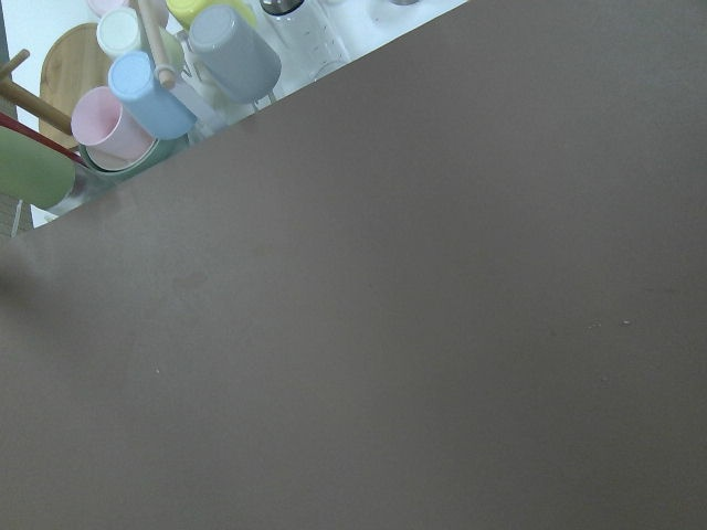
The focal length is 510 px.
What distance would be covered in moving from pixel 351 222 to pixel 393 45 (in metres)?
0.185

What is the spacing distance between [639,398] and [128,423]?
44.5 centimetres

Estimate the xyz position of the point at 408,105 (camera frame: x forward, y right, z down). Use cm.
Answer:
(48.8, 5.1, -15.5)

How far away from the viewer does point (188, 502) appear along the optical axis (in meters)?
0.456

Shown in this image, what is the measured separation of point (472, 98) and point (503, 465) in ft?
1.038

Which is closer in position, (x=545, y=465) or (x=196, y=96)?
(x=545, y=465)

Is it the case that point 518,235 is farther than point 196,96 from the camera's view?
No

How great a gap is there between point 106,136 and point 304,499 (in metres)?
0.464

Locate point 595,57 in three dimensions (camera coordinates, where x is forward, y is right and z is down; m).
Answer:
(0.447, 0.211, -0.184)

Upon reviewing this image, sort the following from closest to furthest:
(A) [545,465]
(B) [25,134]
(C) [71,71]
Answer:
1. (A) [545,465]
2. (B) [25,134]
3. (C) [71,71]

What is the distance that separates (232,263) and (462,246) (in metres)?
0.221

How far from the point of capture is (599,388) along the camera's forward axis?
1.268 feet

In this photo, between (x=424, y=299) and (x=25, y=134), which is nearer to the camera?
(x=424, y=299)

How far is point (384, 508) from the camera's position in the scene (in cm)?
40.9

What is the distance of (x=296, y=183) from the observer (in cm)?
50.3

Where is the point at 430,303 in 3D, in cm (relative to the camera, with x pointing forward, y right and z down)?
(43.8, 6.5, 3.0)

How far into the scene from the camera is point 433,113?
0.479 meters

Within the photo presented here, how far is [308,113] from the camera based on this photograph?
517 millimetres

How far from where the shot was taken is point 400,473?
41.2 centimetres

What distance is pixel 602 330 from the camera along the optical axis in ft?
1.297

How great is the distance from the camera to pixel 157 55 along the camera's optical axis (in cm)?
49.8

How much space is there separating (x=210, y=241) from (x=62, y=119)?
13.75 inches

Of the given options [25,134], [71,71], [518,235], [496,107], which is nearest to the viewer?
[518,235]
